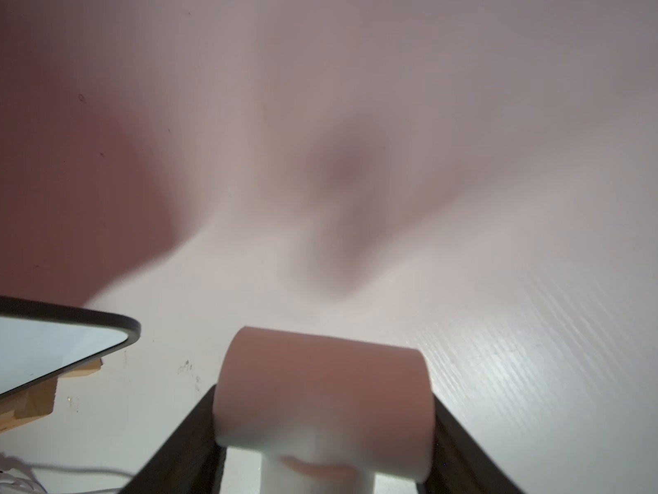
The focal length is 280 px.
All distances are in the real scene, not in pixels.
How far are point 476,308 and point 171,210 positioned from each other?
0.666ft

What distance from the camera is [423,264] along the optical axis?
159 millimetres

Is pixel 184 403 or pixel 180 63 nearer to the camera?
pixel 180 63

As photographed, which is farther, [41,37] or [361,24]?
[41,37]

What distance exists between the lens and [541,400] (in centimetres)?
15.4

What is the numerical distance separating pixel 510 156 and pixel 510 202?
0.022 metres

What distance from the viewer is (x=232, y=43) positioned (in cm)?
16.9

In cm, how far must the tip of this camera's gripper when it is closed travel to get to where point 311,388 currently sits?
2.2

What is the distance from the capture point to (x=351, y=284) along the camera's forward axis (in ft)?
0.555

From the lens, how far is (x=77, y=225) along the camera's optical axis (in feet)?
0.694

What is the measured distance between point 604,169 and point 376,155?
107 millimetres

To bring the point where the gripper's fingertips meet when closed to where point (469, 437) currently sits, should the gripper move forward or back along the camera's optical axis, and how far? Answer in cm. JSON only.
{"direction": "back", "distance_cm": 2.2}

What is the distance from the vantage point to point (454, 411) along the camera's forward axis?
0.538 feet

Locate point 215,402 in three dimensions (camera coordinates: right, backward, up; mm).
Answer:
(-33, -79, -42)

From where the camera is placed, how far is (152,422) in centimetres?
21.7

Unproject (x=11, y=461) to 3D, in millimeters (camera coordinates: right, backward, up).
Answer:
(-315, -261, -199)

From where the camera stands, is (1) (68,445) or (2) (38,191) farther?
(1) (68,445)

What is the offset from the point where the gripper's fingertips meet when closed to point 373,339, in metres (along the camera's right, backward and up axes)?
(0.031, -0.074, -0.003)

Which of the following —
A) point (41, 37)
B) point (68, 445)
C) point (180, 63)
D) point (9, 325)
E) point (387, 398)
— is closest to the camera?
point (387, 398)

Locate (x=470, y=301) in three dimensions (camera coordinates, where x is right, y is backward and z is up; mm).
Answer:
(77, -156, -27)

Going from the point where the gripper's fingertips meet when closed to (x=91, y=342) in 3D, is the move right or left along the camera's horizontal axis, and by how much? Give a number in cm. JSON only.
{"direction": "left", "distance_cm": 11.4}

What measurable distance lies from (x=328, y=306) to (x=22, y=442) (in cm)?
34.1

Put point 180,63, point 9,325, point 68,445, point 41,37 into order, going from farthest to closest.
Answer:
1. point 68,445
2. point 41,37
3. point 180,63
4. point 9,325

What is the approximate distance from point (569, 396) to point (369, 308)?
0.108 meters

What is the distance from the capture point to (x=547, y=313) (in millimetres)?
149

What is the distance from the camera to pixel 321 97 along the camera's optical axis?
0.530 ft

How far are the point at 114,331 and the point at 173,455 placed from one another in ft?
0.301
